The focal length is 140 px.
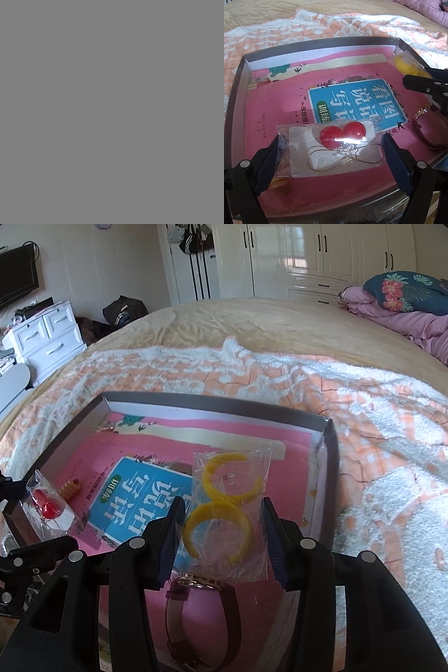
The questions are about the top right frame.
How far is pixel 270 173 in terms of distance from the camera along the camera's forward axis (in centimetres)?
7.5

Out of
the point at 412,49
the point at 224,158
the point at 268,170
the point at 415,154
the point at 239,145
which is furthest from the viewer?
the point at 412,49

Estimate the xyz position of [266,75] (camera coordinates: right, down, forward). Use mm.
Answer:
(-114, -57, 205)

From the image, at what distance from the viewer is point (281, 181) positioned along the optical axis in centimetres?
12.4

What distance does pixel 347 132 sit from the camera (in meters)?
0.10

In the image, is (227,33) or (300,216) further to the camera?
(227,33)

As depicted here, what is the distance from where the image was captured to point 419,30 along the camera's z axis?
39.7 centimetres

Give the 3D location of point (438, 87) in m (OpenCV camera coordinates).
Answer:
(0.101, -0.021, 0.110)

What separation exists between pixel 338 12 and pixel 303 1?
0.869ft

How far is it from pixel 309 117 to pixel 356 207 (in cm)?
11.4

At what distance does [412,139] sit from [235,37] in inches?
18.51

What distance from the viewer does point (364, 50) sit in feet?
0.81

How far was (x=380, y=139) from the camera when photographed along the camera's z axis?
11.3 cm

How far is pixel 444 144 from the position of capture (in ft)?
0.48

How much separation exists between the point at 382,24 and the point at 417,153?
400 mm

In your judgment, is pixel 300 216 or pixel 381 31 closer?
pixel 300 216

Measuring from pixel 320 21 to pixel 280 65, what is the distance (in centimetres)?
19.1

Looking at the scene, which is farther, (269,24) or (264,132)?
(269,24)

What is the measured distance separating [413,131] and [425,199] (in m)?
0.15

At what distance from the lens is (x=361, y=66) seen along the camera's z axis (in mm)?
233

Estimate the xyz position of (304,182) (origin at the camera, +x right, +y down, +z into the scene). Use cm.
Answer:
(-3.1, 7.3, 13.0)

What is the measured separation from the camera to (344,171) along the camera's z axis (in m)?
0.09

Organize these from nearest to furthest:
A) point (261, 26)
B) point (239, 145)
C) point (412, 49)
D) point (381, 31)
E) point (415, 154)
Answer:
point (239, 145) < point (415, 154) < point (412, 49) < point (381, 31) < point (261, 26)
